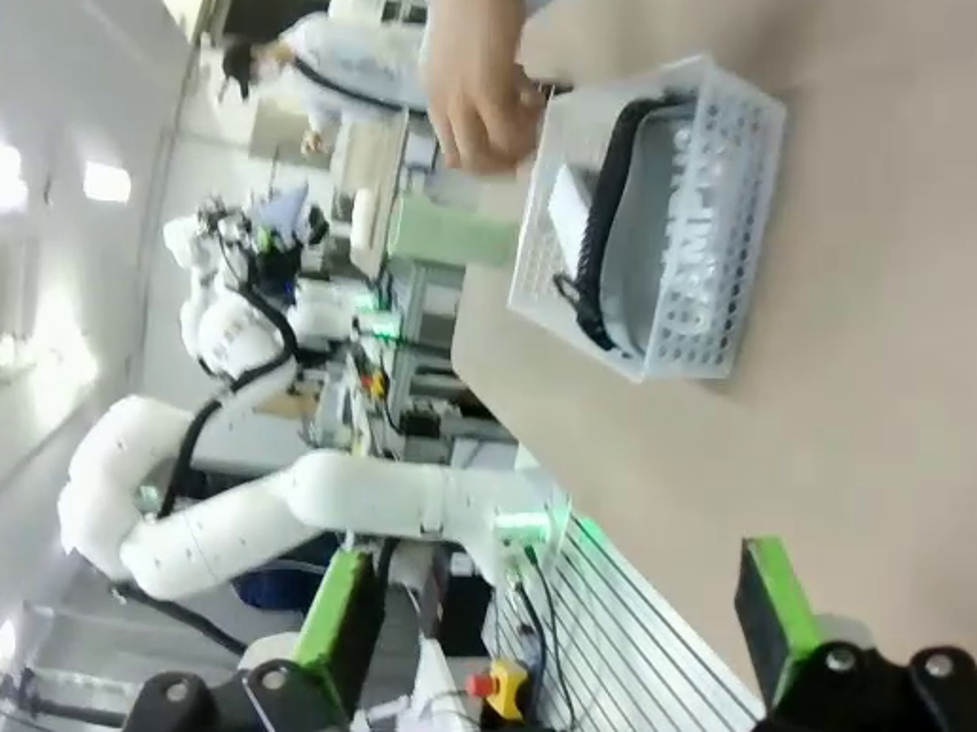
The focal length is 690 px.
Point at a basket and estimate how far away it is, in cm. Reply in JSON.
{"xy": [722, 222], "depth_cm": 42.0}
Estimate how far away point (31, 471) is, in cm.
291.7
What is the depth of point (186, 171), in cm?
459.2
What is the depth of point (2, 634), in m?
2.507
